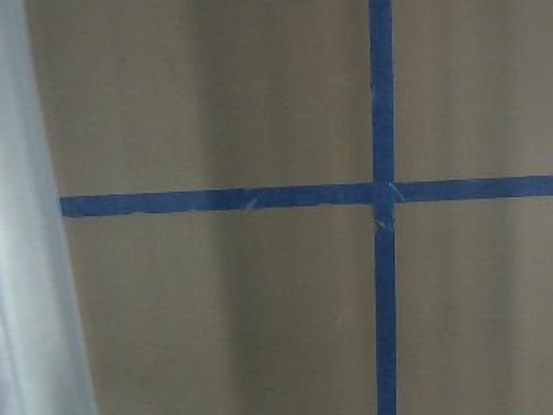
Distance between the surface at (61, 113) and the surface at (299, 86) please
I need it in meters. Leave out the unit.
0.107
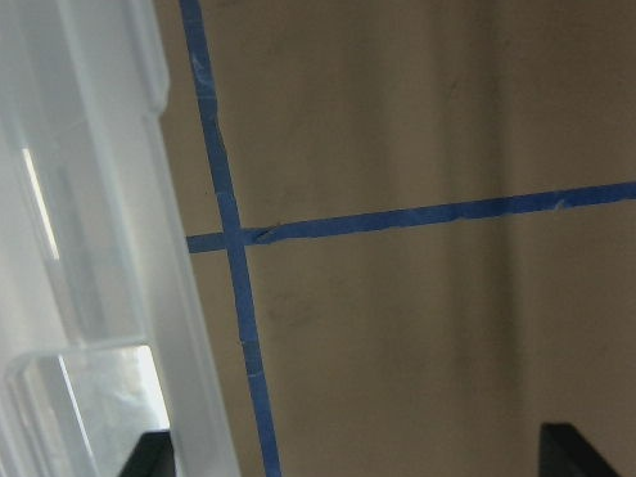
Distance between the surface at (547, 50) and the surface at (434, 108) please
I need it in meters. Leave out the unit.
0.060
